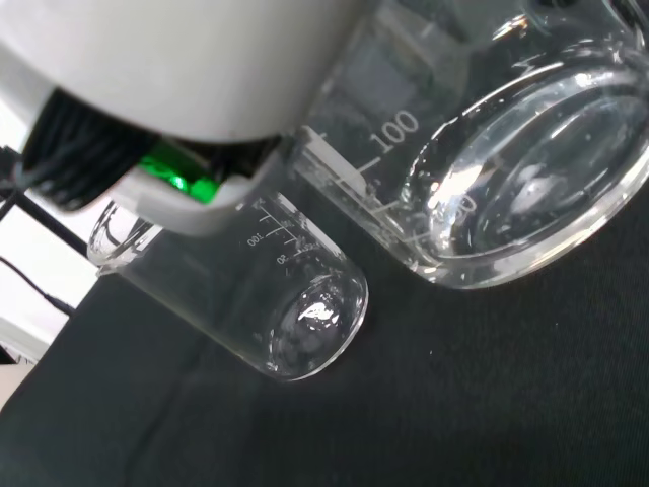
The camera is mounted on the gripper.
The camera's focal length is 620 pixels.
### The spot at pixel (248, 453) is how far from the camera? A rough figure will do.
The camera sees the spot at pixel (248, 453) at a depth of 25 cm.

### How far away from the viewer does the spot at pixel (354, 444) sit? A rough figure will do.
The distance between the lens and the spot at pixel (354, 444) is 22 cm.

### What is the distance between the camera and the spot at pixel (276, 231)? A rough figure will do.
The spot at pixel (276, 231) is at a depth of 24 cm.

